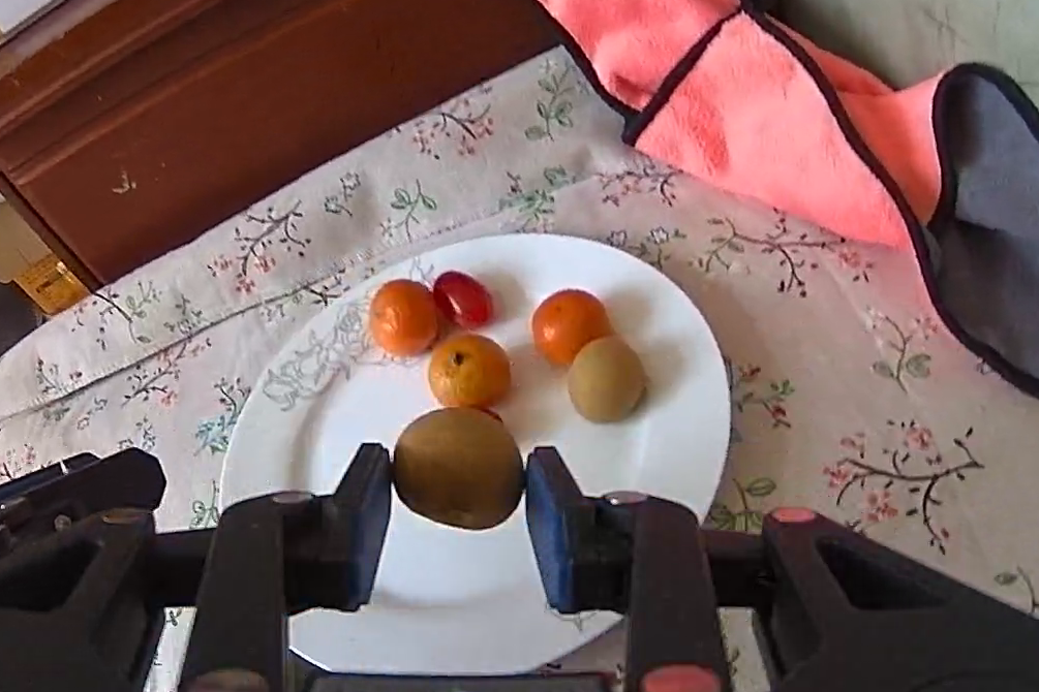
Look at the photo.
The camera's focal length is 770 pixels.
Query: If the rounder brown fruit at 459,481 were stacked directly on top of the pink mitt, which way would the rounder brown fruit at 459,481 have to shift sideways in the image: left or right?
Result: Right
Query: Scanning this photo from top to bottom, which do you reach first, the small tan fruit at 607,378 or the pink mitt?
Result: The pink mitt
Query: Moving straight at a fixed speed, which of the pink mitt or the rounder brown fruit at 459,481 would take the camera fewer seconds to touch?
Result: The rounder brown fruit
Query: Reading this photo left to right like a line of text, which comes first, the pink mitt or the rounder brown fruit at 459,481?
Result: The rounder brown fruit
